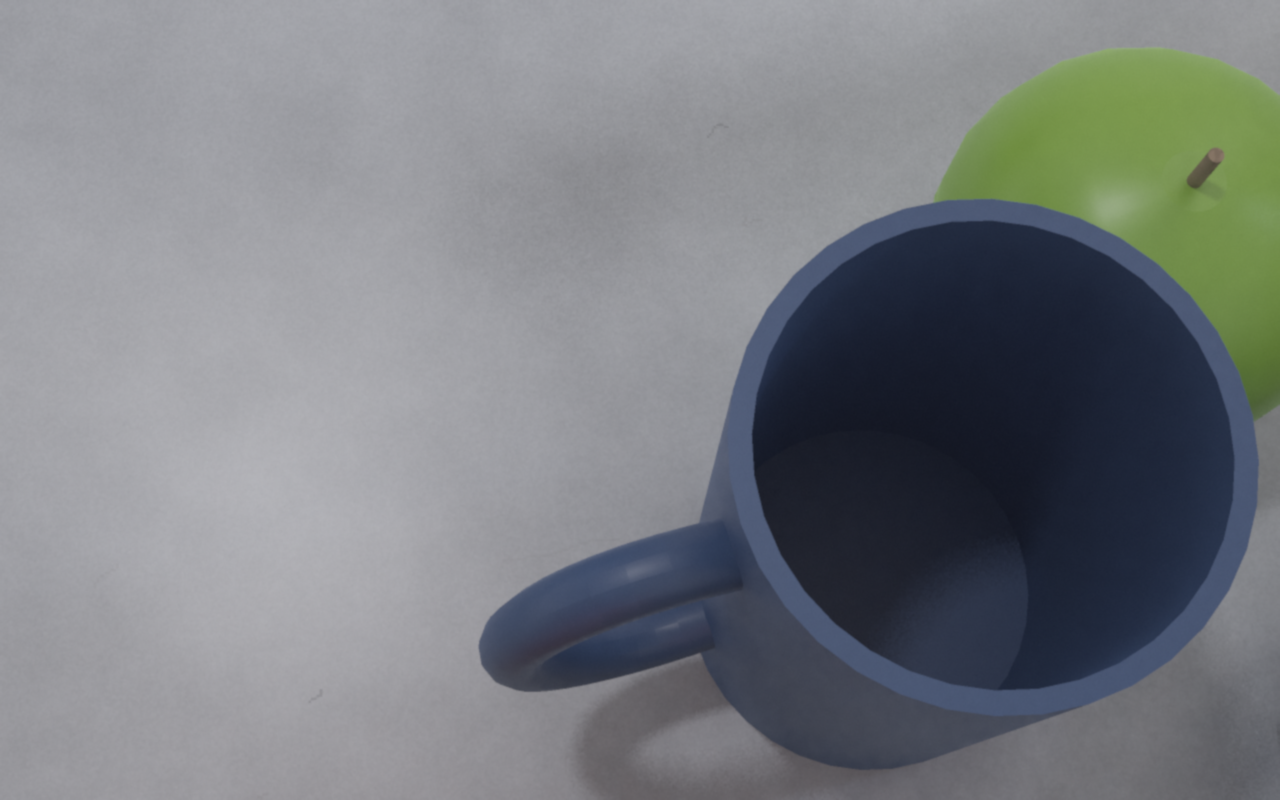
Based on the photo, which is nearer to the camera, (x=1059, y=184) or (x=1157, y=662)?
(x=1157, y=662)

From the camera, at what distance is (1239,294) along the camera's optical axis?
0.880 feet

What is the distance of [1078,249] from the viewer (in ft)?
0.72

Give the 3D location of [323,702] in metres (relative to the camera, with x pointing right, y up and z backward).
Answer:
(-0.058, -0.055, -0.311)

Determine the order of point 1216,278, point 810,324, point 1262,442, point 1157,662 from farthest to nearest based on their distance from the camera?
point 1262,442, point 1216,278, point 810,324, point 1157,662

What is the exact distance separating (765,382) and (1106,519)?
6.5 centimetres

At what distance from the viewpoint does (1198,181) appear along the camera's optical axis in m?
0.27

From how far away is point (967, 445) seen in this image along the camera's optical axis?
309 mm

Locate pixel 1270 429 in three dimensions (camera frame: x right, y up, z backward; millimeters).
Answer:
(121, -6, -327)

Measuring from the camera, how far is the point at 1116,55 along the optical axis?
288 millimetres

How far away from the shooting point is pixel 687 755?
12.17 inches

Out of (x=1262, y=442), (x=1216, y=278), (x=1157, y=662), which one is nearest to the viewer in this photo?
(x=1157, y=662)

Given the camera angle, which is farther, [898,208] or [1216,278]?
[898,208]

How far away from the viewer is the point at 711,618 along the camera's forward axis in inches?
10.85

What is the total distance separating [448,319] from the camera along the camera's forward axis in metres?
0.33

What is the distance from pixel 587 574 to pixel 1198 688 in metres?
0.15

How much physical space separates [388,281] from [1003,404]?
0.12m

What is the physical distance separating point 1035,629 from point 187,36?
0.668 feet

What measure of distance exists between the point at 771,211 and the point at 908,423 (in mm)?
54

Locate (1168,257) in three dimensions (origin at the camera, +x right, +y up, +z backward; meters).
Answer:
(0.083, 0.022, -0.267)

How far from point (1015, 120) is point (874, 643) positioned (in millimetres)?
97

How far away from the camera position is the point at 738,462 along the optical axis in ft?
0.69
